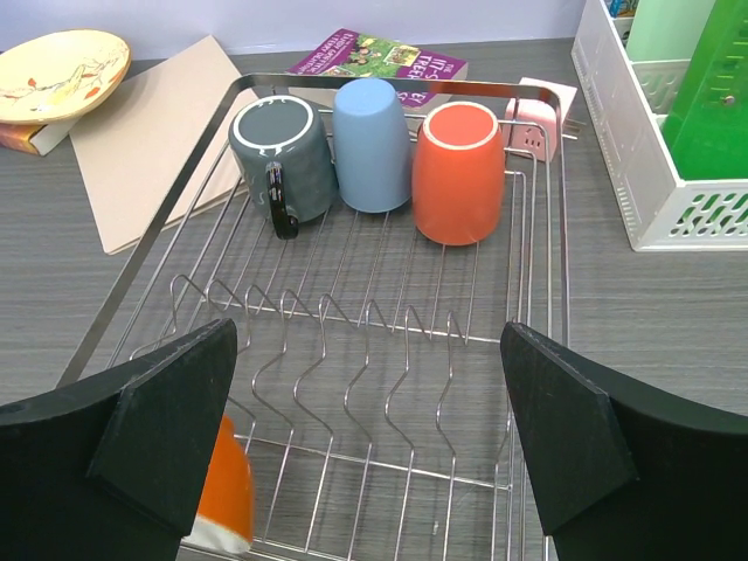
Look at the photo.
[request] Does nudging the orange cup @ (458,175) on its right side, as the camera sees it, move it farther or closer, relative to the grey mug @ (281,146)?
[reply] Closer.
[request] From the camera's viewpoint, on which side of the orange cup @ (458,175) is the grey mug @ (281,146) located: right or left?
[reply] Left.
